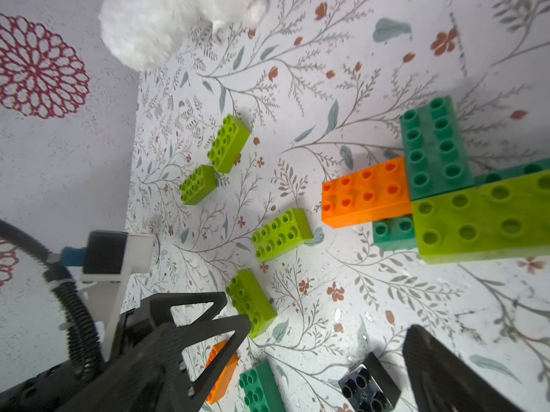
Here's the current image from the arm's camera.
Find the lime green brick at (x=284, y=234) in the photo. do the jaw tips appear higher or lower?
Lower
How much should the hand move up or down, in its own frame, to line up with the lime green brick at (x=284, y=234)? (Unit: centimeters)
Down by 3.9 centimeters
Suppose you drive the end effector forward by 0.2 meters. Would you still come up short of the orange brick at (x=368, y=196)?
No
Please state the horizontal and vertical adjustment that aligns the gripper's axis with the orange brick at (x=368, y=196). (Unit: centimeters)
Right by 5.1 centimeters, up by 2.2 centimeters
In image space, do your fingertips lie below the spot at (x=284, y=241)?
Yes
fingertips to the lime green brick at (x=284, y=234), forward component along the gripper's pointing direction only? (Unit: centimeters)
13.4 centimeters
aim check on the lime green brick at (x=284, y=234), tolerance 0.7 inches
No
